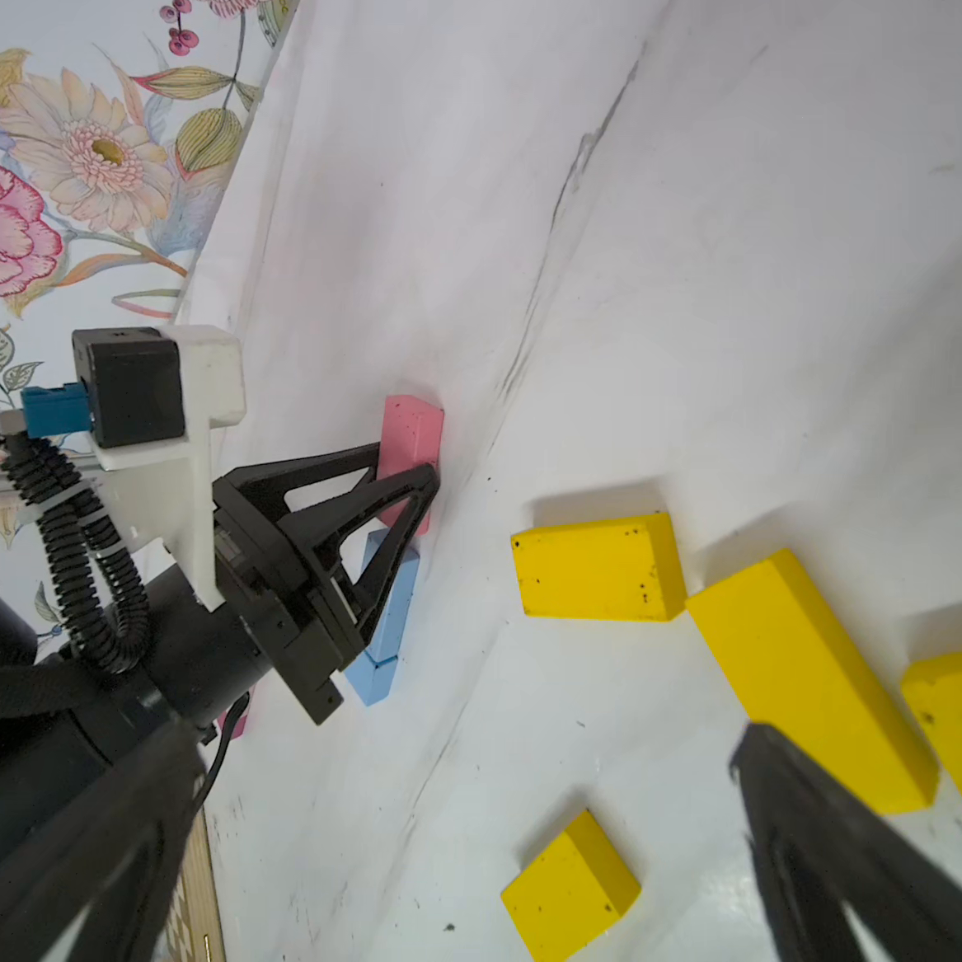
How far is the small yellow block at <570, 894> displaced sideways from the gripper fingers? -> Seen from the wrist camera, the small yellow block at <570, 894> is offset from the fingertips by 41 millimeters right.
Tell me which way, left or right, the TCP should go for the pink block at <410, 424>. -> The lateral correction needed for the pink block at <410, 424> is to the left.
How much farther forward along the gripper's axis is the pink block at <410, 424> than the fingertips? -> The axial distance from the jaws to the pink block at <410, 424> is 176 millimeters.
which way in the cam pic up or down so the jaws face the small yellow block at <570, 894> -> To aim directly at the small yellow block at <570, 894>, the end effector must shift, in its own camera frame, down.
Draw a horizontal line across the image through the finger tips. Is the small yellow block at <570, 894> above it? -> No.
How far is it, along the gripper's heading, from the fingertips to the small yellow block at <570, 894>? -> Measured along the approach axis, the fingertips are short of the small yellow block at <570, 894> by 55 millimeters.
